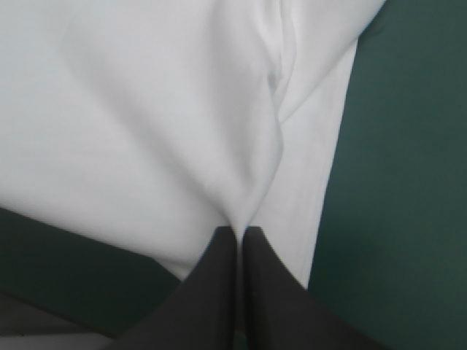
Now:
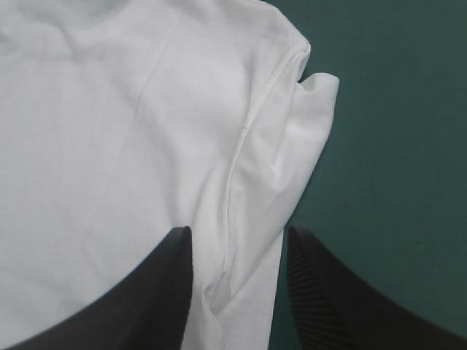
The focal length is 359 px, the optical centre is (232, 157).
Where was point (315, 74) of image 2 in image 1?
out of view
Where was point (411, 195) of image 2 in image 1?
out of view
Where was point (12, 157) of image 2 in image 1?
out of view
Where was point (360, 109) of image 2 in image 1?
out of view
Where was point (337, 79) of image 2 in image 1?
out of view
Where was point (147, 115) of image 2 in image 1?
out of view
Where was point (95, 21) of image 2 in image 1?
out of view
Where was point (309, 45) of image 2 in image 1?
out of view
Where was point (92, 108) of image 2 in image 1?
out of view
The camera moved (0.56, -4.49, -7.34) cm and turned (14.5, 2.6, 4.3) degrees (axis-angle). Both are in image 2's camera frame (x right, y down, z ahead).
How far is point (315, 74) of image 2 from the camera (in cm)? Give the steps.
Match in image 1: out of view, so can't triangulate
Estimated depth ≈ 31.1 cm
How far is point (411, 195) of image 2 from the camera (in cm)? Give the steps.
Match in image 1: out of view, so can't triangulate
Estimated depth ≈ 26.9 cm
